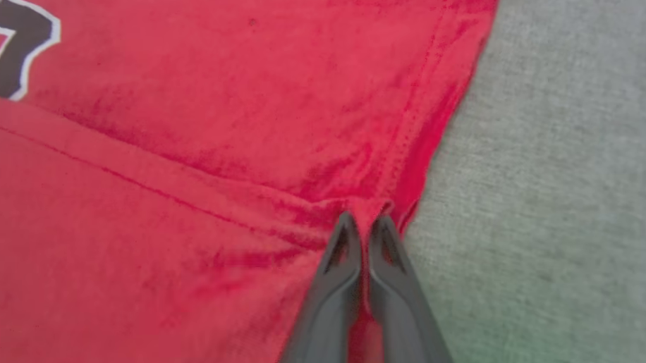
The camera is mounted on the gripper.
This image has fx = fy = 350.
camera to the spot at pixel (389, 106) distance pls
A) 110mm
B) 59mm
A
camera to the spot at pixel (604, 251) distance pls
A) 127mm
B) 277mm
C) 188mm
D) 86mm
D
camera to the spot at pixel (32, 342) distance pls
A) 98mm
B) 65mm
A
camera to the spot at pixel (529, 172) distance pls
A) 61mm
B) 97mm
B
camera to the spot at pixel (252, 278) distance pls
A) 353mm
B) 96mm
C) 50mm
D) 184mm
B
camera to the spot at pixel (258, 278) distance pls
A) 45mm
B) 22mm
C) 95mm
D) 200mm
C
